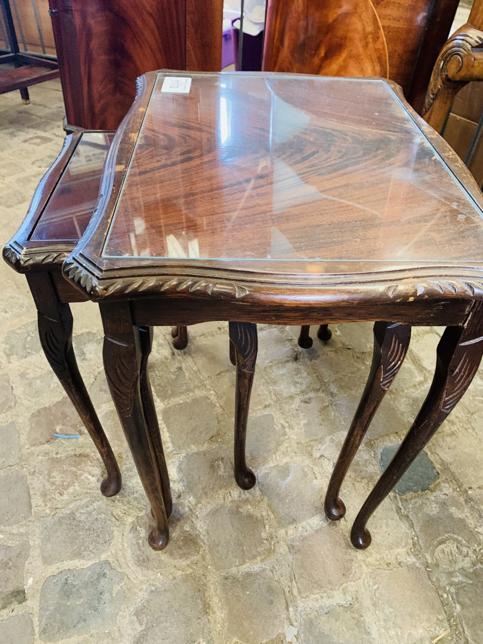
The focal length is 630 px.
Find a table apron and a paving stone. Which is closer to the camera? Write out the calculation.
Table apron: pixel (298, 312), depth: about 66.1 cm
Paving stone: pixel (76, 534), depth: about 95.5 cm
Comparison: 66.1 < 95.5
Closer to the camera: table apron
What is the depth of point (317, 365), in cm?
125.0
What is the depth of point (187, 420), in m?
1.128
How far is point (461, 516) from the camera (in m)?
1.001
